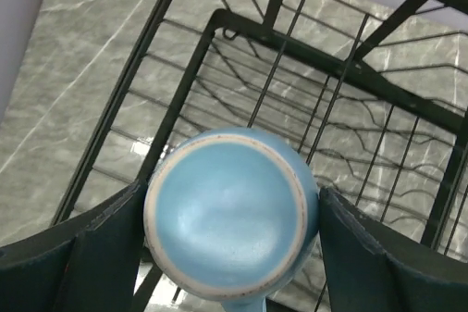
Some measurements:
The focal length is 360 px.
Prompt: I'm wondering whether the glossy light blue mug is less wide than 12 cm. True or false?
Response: True

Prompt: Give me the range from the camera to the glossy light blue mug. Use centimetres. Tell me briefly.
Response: The glossy light blue mug has a depth from the camera of 12.2 cm.

